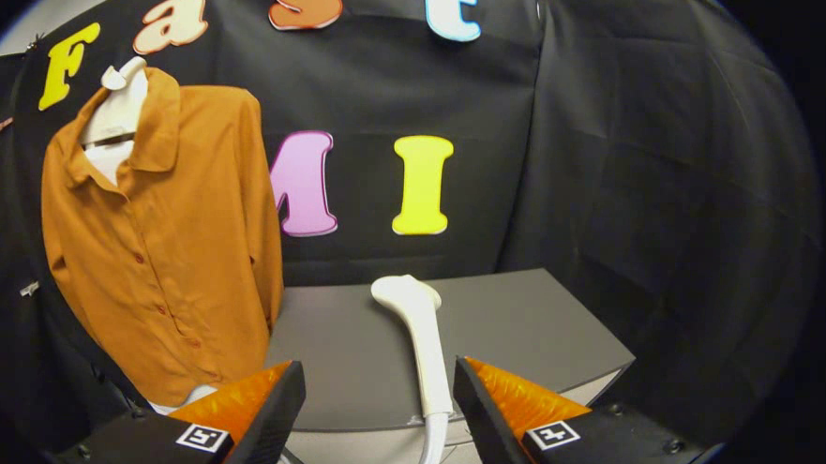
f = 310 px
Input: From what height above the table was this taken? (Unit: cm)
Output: 32.2 cm
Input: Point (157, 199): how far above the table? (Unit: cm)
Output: 24.8 cm
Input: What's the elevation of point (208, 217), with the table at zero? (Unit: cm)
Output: 21.2 cm
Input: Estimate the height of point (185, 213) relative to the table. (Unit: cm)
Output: 22.2 cm
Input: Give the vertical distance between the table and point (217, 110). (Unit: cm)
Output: 36.0 cm
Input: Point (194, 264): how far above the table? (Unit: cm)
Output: 14.4 cm
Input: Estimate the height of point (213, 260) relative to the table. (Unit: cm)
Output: 15.0 cm
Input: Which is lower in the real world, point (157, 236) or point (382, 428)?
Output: point (382, 428)
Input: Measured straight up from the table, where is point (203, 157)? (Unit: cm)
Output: 29.6 cm
